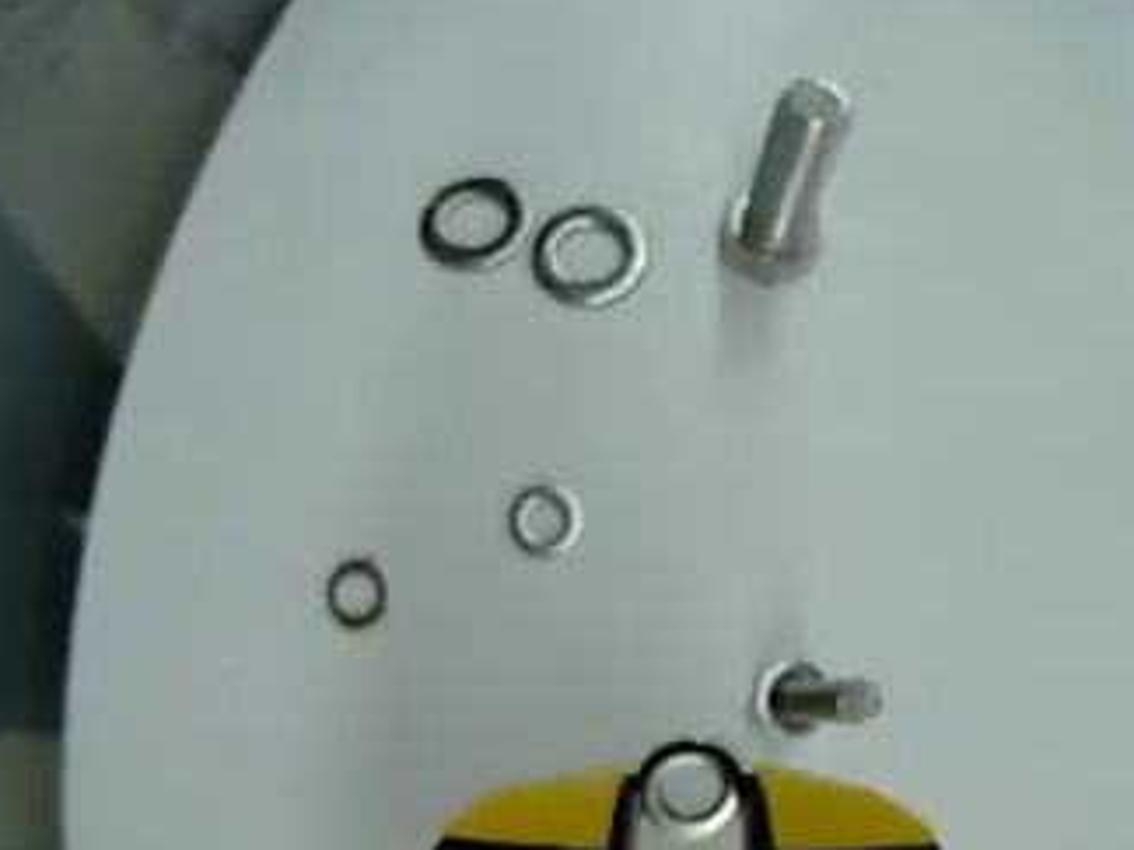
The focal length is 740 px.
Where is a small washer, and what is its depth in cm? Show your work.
Location: (589, 222)
Opposite edges: (533, 257), (645, 257)
Apparent size = 645 - 533 = 112 px
Physical size ≈ 3.5 cm
Depth = focal length * physical size / apparent size = 740 * 3.5 / 112 = 23.1 cm
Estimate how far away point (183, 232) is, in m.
0.219
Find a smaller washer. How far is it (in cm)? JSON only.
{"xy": [544, 519], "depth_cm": 19.6}
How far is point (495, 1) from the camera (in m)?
0.263
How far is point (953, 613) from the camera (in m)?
0.197
